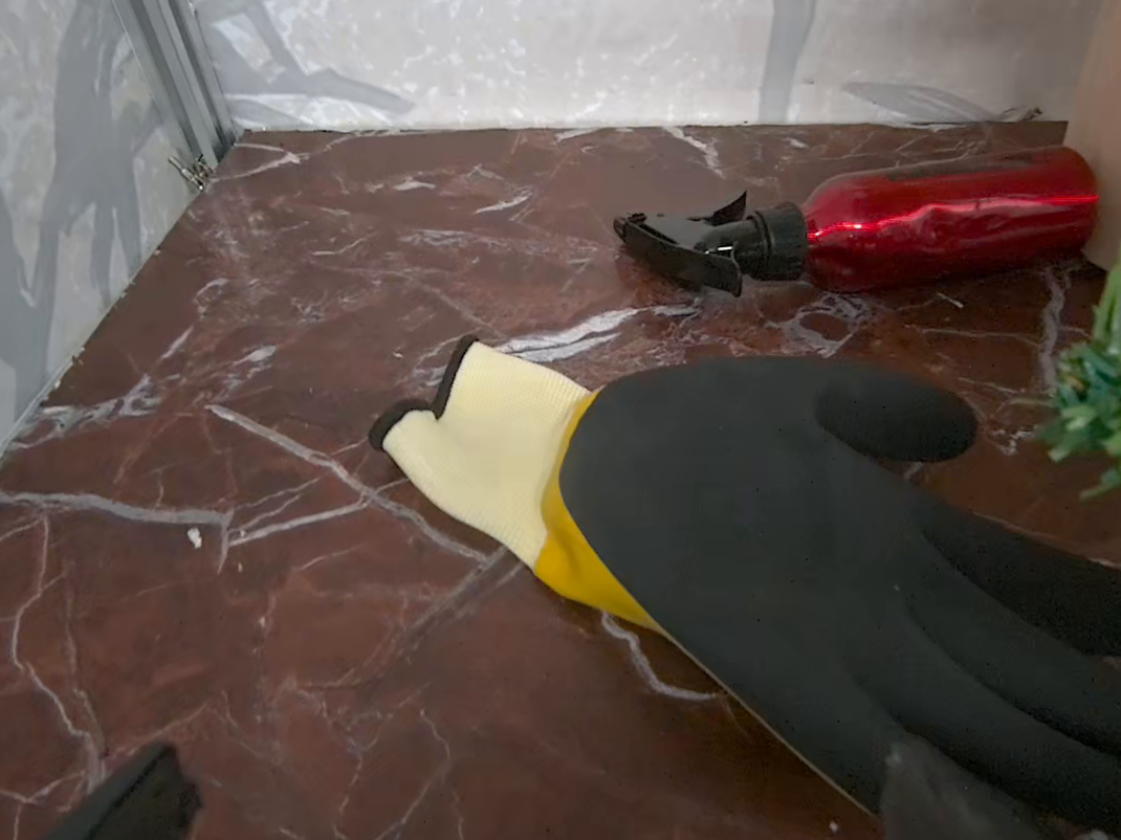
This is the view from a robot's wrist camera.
Along the image's vertical axis, the red bottle is displaced from the glove in this direction: up.
To reach the red bottle, the glove would have to move horizontally in the image, toward the right.
